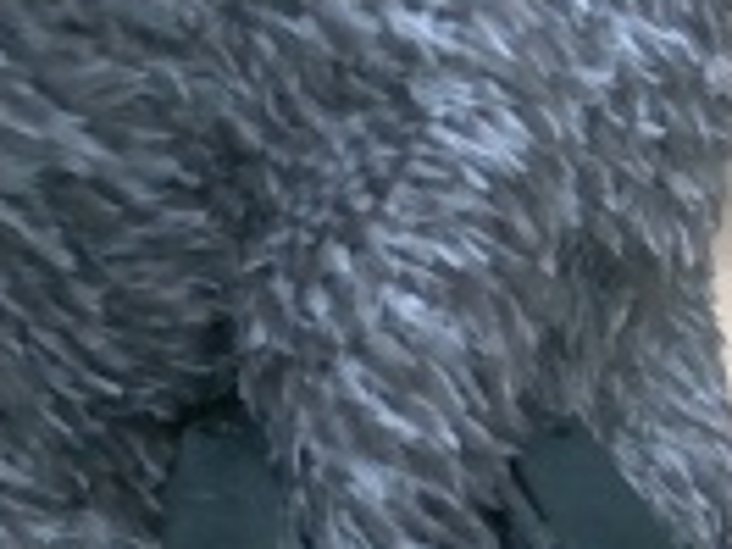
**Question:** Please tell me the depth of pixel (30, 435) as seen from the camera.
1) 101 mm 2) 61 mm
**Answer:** 1) 101 mm

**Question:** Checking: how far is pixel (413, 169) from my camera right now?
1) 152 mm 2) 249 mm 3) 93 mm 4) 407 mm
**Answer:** 3) 93 mm

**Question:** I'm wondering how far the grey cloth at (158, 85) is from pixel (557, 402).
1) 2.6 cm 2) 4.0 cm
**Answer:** 2) 4.0 cm

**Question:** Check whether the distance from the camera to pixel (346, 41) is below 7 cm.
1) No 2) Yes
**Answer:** 1) No

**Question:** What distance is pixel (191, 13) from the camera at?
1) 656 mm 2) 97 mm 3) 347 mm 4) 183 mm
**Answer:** 2) 97 mm

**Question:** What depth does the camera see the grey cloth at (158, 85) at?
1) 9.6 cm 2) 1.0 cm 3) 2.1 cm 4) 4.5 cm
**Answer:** 1) 9.6 cm

